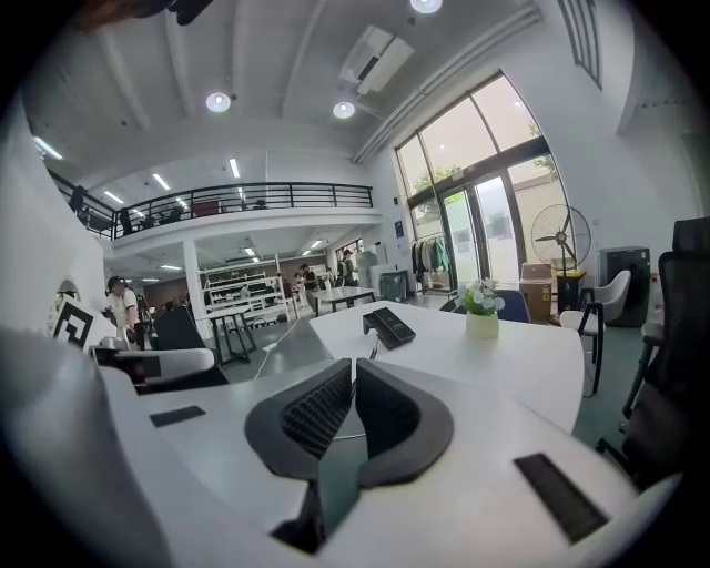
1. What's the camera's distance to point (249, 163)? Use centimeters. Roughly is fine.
About 406 cm
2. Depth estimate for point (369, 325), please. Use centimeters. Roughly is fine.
About 63 cm
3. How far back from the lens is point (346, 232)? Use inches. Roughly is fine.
About 238 in
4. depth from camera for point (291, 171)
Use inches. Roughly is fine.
About 172 in
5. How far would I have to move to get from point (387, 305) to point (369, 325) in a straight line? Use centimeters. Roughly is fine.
About 51 cm
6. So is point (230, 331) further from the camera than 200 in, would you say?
No
